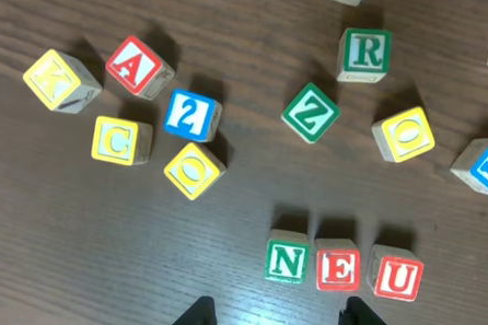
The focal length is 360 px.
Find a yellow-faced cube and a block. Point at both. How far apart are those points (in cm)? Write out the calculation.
Yellow-faced cube: pixel (403, 136), depth ≈ 24.0 cm
Block: pixel (60, 81), depth ≈ 23.9 cm
Offset across the image ≈ 23.5 cm
Depth offset = 24.0 - 23.9 = 0.1 cm
Total distance = sqrt(offset across the image^2 + depth offset^2) = sqrt(23.5^2 + 0.1^2) = 23.5 cm
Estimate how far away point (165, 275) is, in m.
0.288
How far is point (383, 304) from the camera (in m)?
0.287
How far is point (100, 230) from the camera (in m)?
0.284
